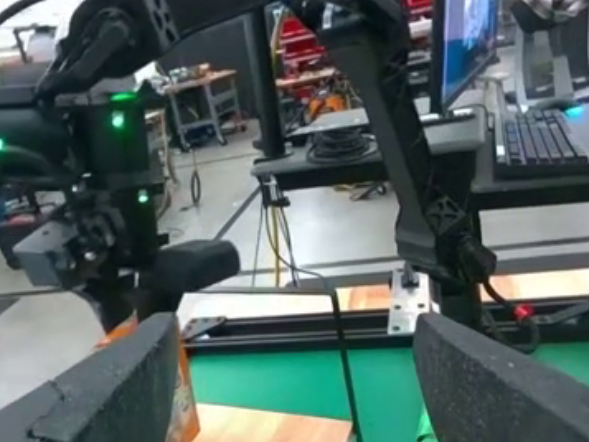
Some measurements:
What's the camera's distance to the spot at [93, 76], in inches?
14.2 inches
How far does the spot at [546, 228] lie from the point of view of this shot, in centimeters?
302.6 centimeters
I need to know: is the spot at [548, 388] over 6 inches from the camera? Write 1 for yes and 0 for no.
0
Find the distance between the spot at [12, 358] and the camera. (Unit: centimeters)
268.6 centimeters
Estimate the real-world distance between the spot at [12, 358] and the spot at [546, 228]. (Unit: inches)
116.8 inches
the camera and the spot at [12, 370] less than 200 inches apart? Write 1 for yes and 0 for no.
1
